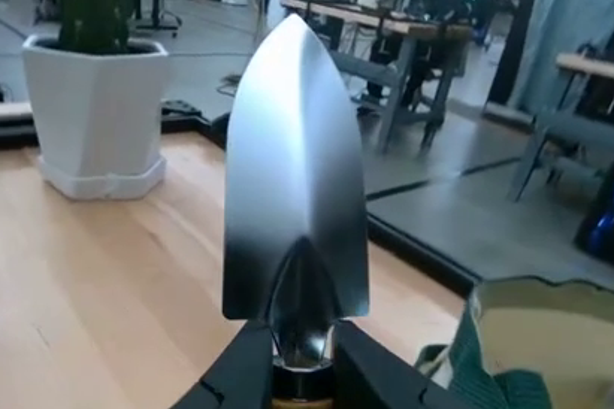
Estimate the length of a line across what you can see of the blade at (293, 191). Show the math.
Real size ≈ 3.2 cm
Endpoints: (226, 191), (363, 191)
Apparent size = 363 − 226 = 137 px
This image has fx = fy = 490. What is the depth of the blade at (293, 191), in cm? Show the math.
Depth = focal length × real size / apparent size = 490 × 3.2 / 137 = 11.4 cm
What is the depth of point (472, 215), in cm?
268.3
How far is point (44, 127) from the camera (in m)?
0.466
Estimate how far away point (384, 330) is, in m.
0.368
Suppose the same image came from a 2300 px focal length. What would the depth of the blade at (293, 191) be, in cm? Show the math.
Depth = focal length × real size / apparent size = 2300 × 3.2 / 137 = 53.7 cm
